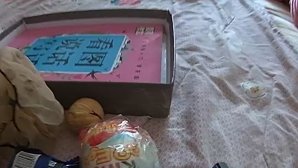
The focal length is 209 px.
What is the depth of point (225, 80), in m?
0.242
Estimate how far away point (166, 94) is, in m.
0.180
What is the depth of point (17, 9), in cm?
45.4
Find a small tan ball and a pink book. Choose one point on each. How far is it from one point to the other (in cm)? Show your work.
Small tan ball: at (85, 113), depth ~ 16.9 cm
Pink book: at (90, 59), depth ~ 26.5 cm
Offset in the image plane ~ 7.4 cm
Depth offset = 26.5 - 16.9 = 9.6 cm
Total distance = sqrt(offset in the image plane**2 + depth offset**2) = sqrt(7.4**2 + 9.6**2) = 12.1 cm
